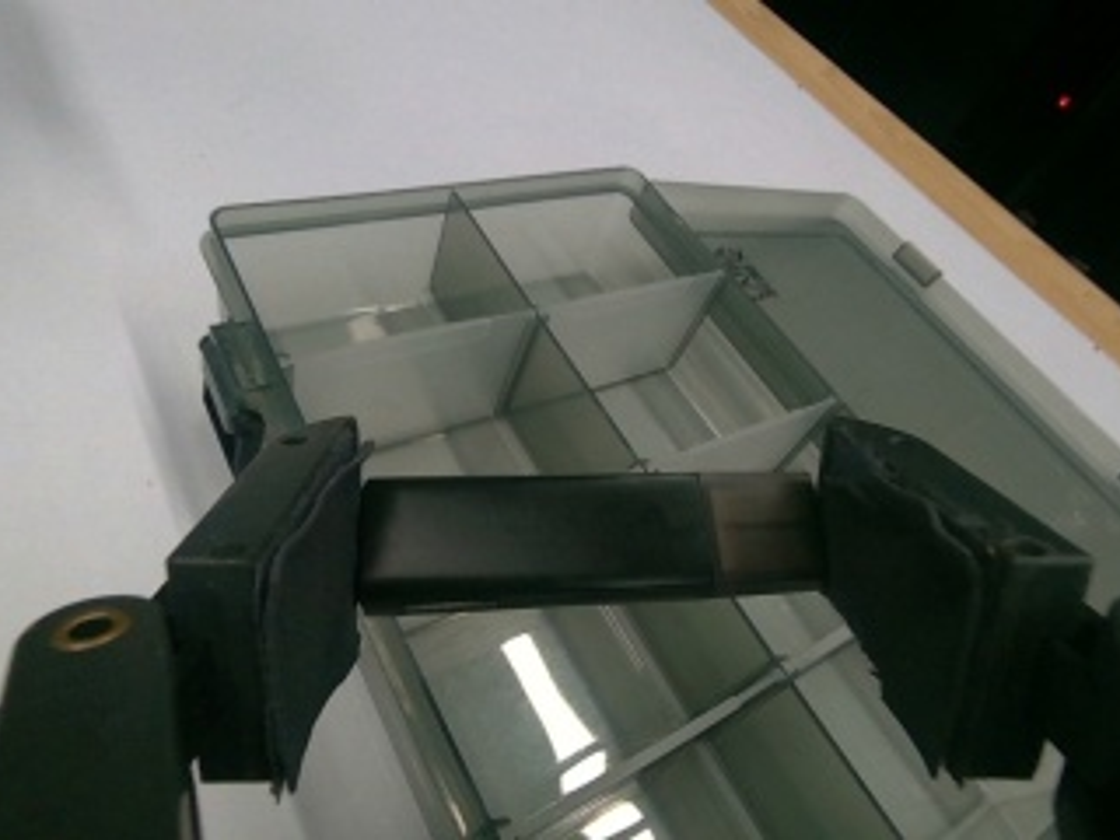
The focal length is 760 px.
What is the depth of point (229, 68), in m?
0.287
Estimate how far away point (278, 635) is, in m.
0.064
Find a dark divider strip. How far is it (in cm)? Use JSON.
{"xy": [582, 540], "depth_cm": 8.5}
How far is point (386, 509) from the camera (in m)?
0.086
